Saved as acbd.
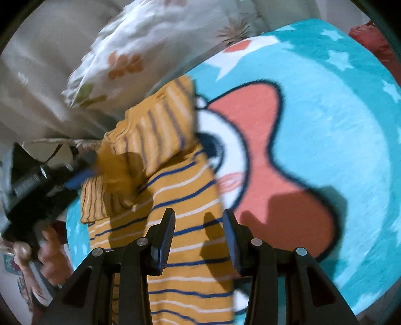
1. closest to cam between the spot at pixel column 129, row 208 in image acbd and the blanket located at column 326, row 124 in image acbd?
The blanket located at column 326, row 124 in image acbd
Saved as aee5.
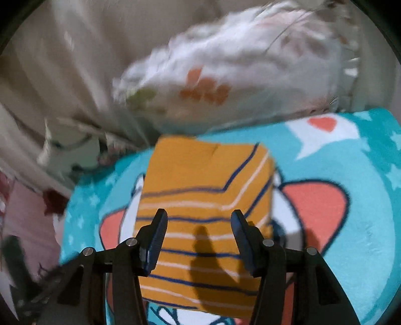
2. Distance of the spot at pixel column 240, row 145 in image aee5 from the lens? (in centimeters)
23.4 centimetres
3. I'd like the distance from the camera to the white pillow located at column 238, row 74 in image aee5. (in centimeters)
18.3 centimetres
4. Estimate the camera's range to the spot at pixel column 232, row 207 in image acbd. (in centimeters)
17.1 centimetres
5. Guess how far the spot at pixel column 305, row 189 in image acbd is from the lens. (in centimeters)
13.1 centimetres
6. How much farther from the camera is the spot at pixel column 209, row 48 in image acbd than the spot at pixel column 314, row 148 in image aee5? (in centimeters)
4.7 centimetres
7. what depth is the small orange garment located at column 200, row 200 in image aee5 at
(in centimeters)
18.8 centimetres
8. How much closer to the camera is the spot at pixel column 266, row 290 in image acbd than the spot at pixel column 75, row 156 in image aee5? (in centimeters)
29.3 centimetres
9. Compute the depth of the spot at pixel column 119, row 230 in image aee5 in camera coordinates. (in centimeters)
30.1 centimetres
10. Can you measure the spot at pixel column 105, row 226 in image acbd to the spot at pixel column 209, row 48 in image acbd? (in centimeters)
44.8 centimetres
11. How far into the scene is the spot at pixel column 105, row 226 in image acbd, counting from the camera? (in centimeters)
28.3 centimetres
